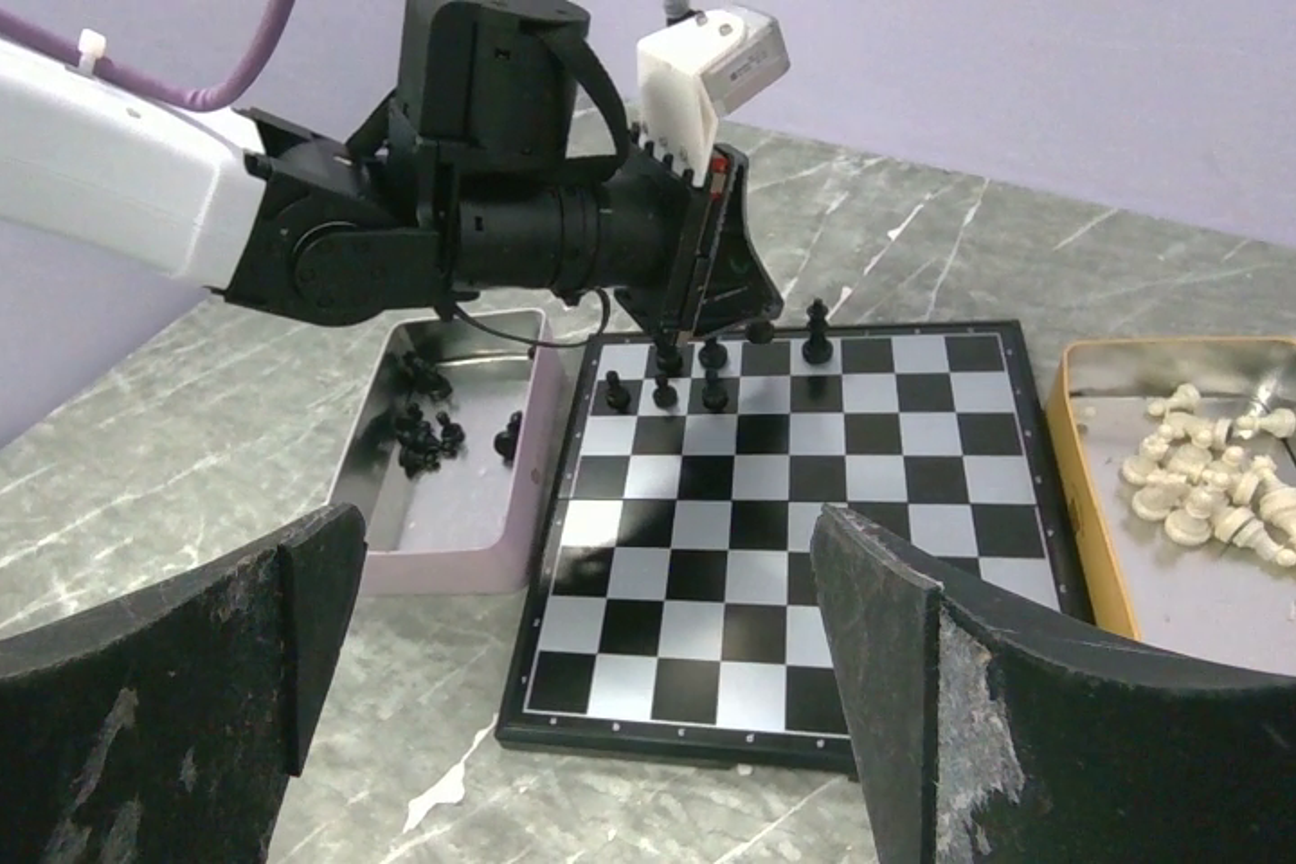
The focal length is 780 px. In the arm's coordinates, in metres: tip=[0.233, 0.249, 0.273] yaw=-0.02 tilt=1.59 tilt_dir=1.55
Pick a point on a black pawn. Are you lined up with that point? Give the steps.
Black pawn: at (620, 396)
Where the gripper would land if lowered vertically: (713, 861)
Gap right in the image ≈ -0.037 m
Gap up in the image ≈ 0.266 m
Image right, in the arm's axes = (cos(yaw), sin(yaw)) = (cos(-0.02), sin(-0.02)) = (1.000, -0.020)
Image up, in the arm's axes = (-sin(yaw), cos(yaw)) = (0.020, 1.000)
Move = gap right * image right + gap up * image up = -0.037 * (1.000, -0.020) + 0.266 * (0.020, 1.000) = (-0.032, 0.267) m
New position = tip + move = (0.233, 0.249) + (-0.032, 0.267) = (0.201, 0.516) m
Distance to move = sqrt((-0.032)^2 + 0.267^2) = 0.269 m
Lined up (within 0.02 m)? 0.269 >= 0.02, so no
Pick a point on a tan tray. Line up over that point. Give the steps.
Tan tray: at (1203, 602)
Where the gripper would land if lowered vertically: (713, 861)
Gap right in the image ≈ 0.246 m
Gap up in the image ≈ 0.102 m
Image right, in the arm's axes = (cos(yaw), sin(yaw)) = (cos(-0.02), sin(-0.02)) = (1.000, -0.020)
Image up, in the arm's axes = (-sin(yaw), cos(yaw)) = (0.020, 1.000)
Move = gap right * image right + gap up * image up = 0.246 * (1.000, -0.020) + 0.102 * (0.020, 1.000) = (0.248, 0.097) m
New position = tip + move = (0.233, 0.249) + (0.248, 0.097) = (0.481, 0.346) m
Distance to move = sqrt(0.248^2 + 0.097^2) = 0.266 m
Lined up before moving (within 0.02 m)? 0.266 >= 0.02, so no
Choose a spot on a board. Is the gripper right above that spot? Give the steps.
Board: at (672, 666)
Where the gripper would land if lowered vertically: (713, 861)
Gap right in the image ≈ -0.012 m
Gap up in the image ≈ 0.084 m
Image right, in the arm's axes = (cos(yaw), sin(yaw)) = (cos(-0.02), sin(-0.02)) = (1.000, -0.020)
Image up, in the arm's axes = (-sin(yaw), cos(yaw)) = (0.020, 1.000)
Move = gap right * image right + gap up * image up = -0.012 * (1.000, -0.020) + 0.084 * (0.020, 1.000) = (-0.010, 0.084) m
New position = tip + move = (0.233, 0.249) + (-0.010, 0.084) = (0.223, 0.333) m
Distance to move = sqrt((-0.010)^2 + 0.084^2) = 0.085 m
Lined up (within 0.02 m)? 0.085 >= 0.02, so no
